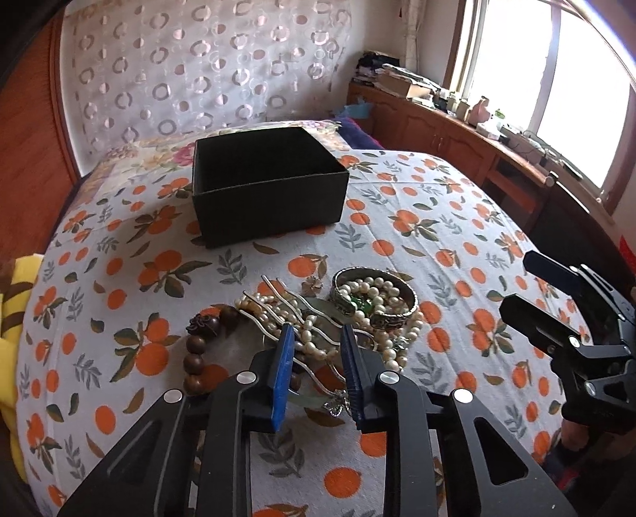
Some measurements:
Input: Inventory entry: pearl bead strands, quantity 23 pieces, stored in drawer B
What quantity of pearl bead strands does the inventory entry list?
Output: 23 pieces
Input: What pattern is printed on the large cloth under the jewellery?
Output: Orange fruit-like spots and leafy sprigs
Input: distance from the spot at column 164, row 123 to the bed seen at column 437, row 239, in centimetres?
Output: approximately 211.2 centimeters
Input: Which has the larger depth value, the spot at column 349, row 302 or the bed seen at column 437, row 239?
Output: the bed seen at column 437, row 239
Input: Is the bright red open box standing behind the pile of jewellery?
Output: The open box behind the jewellery is black, not red.
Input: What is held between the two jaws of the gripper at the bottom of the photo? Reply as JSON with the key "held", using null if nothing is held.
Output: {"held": null}
